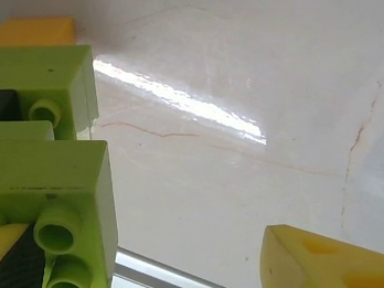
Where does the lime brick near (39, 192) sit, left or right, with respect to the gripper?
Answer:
Left.
